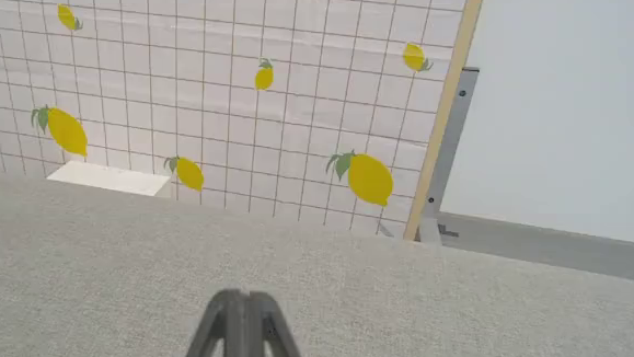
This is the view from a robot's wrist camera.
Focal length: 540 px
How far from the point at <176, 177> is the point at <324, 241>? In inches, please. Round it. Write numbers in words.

Twenty-six inches.

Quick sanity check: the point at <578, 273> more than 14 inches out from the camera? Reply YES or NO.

YES.

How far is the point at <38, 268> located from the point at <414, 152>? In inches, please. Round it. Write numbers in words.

Twenty-eight inches.

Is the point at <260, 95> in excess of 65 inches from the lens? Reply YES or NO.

NO.

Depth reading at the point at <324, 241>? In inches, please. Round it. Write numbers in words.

Eighteen inches.

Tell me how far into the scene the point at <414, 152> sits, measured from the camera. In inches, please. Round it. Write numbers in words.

Thirty-eight inches.

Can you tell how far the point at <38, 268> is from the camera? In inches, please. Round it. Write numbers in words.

Fourteen inches.

